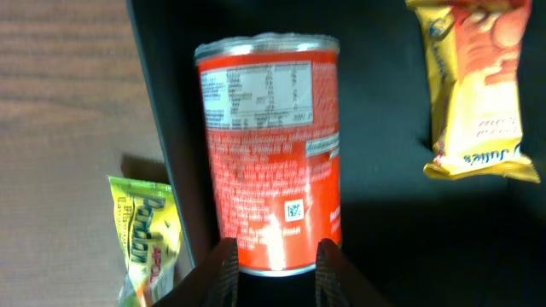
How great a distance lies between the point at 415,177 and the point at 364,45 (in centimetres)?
9.4

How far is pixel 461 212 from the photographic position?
19.2 centimetres

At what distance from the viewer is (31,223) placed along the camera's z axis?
198 millimetres

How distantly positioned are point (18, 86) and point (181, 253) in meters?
0.15

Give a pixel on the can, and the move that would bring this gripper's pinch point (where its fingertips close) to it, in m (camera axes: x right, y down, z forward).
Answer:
(269, 145), offset (-0.001, -0.037, 0.014)

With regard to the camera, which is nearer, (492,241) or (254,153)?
(254,153)

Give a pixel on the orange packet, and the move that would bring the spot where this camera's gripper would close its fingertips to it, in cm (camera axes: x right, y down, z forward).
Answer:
(478, 85), offset (10.7, -6.9, 4.8)

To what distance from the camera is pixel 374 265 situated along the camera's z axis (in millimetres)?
200

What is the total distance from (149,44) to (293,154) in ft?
0.22

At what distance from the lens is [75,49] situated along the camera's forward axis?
0.17m

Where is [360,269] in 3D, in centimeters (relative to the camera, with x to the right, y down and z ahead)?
(6.2, 8.4, 20.0)

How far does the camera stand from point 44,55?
173mm

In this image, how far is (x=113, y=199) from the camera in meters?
0.19

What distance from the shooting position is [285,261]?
0.12 m

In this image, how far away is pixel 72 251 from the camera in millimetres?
203

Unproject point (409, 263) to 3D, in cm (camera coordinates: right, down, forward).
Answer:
(9.6, 7.8, 19.6)

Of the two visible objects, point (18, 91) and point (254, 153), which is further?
point (18, 91)

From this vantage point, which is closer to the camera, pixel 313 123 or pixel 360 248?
pixel 313 123

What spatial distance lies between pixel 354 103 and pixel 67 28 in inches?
7.26
